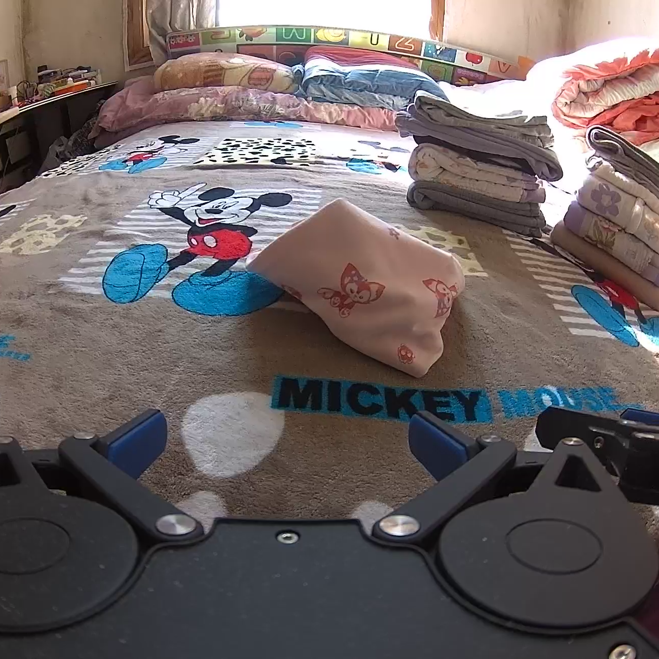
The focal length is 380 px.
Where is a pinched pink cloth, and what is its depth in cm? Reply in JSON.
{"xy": [383, 289], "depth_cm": 28.4}
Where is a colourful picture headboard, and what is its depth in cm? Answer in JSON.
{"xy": [285, 44], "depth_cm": 138.1}
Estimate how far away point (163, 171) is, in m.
0.72
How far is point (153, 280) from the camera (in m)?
0.39
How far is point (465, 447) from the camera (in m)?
0.09
